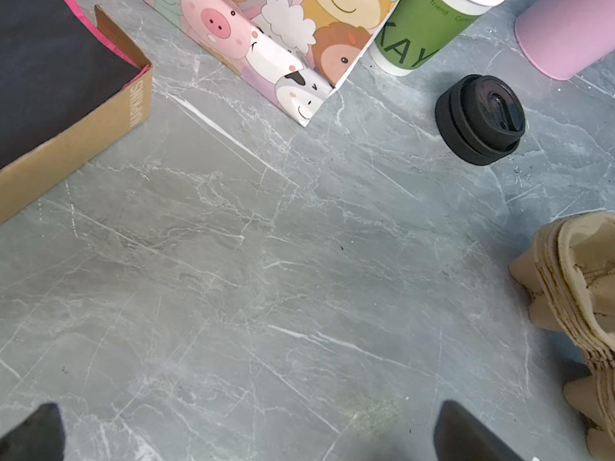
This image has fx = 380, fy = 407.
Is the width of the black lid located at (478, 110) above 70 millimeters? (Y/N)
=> Y
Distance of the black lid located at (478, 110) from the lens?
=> The camera is 0.378 meters from the black lid located at (478, 110).
